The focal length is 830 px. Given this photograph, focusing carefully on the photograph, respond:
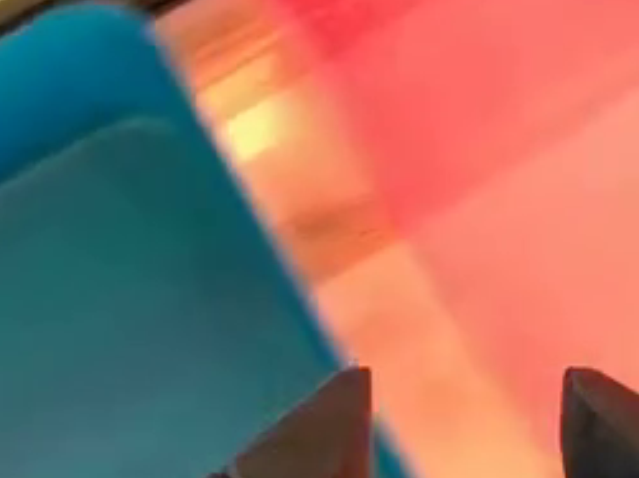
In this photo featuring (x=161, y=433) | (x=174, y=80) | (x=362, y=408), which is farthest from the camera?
(x=161, y=433)

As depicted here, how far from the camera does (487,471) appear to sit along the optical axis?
0.250 m

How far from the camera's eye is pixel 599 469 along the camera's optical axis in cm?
8.6

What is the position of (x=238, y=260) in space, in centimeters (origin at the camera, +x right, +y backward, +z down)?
(-2.4, -25.2, 0.7)

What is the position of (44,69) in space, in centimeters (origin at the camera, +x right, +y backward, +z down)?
(-6.5, -20.7, -4.0)

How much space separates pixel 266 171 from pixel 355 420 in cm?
17.3

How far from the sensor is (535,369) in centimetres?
25.2

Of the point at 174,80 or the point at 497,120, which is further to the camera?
the point at 497,120

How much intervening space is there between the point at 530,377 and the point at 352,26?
12.2 centimetres

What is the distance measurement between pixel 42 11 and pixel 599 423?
21.4 centimetres

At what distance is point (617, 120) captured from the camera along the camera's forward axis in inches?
10.13

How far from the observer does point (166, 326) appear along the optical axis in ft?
0.824

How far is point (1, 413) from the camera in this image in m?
0.249

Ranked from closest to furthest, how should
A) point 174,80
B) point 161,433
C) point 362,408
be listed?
point 362,408
point 174,80
point 161,433

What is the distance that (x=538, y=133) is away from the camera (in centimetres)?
25.7

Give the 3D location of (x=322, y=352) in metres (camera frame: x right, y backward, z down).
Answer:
(0.001, -0.249, 0.034)

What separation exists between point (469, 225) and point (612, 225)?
0.046 m

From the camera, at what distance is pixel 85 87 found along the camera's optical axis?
226mm

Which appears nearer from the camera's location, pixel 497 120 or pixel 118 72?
pixel 118 72

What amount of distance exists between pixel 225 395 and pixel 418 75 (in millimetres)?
115

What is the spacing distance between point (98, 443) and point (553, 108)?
173 millimetres

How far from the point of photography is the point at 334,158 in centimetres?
25.5
